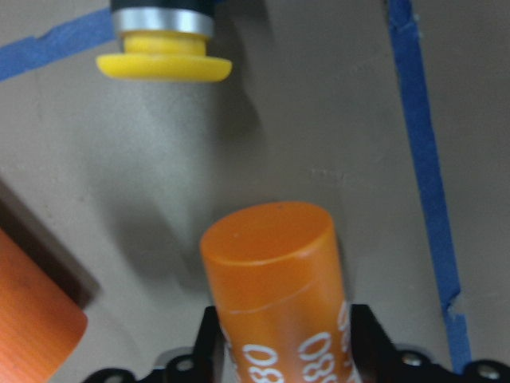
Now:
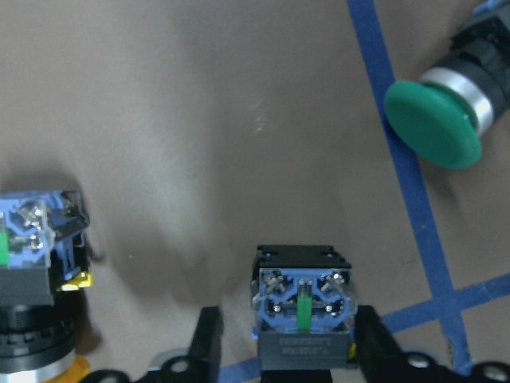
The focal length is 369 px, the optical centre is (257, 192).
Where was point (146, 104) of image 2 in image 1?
out of view
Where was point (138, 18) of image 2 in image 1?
out of view
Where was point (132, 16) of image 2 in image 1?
out of view
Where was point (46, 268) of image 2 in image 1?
out of view
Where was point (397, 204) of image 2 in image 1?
out of view
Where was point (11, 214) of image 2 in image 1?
out of view
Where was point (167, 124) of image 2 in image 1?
out of view
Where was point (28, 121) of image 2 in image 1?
out of view
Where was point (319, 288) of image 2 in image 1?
out of view
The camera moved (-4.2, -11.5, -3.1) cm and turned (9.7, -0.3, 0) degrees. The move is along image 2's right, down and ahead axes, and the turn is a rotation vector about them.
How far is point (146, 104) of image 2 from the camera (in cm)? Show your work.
Match in image 1: out of view, so can't triangulate
Estimated depth ≈ 14.5 cm
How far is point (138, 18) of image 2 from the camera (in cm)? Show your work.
Match in image 1: out of view, so can't triangulate
Estimated depth ≈ 14.0 cm
